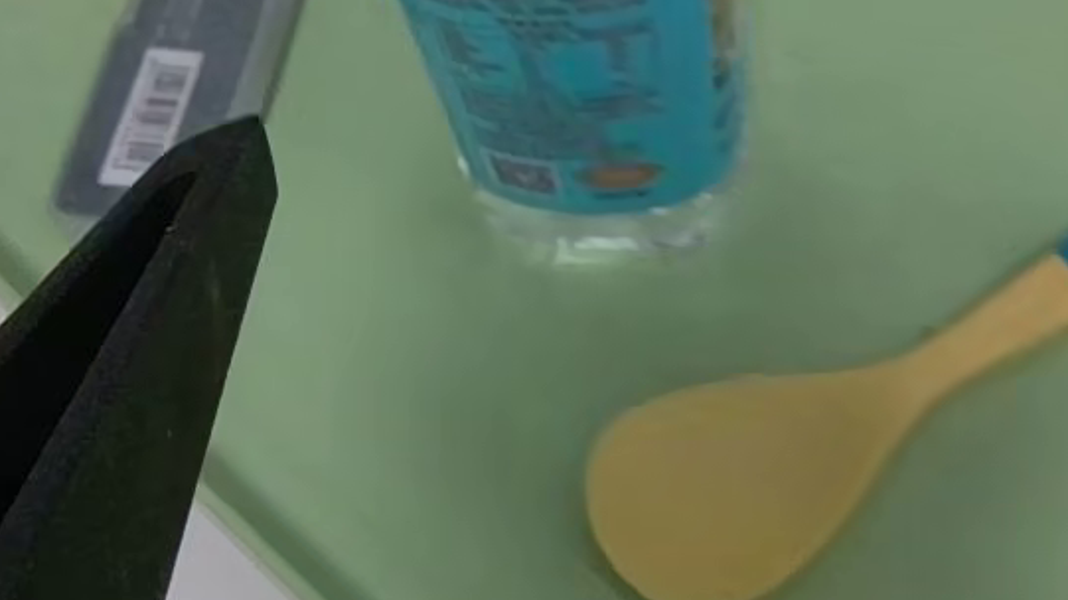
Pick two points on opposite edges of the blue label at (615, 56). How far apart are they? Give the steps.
Actual size ≈ 5.2 cm
Edges: (429, 71), (742, 46)
Apparent size = √((742 − 429)² + (71 − 46)²) = 314 px
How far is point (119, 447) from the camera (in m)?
0.085
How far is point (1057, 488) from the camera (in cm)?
24.0
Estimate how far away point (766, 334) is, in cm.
25.8
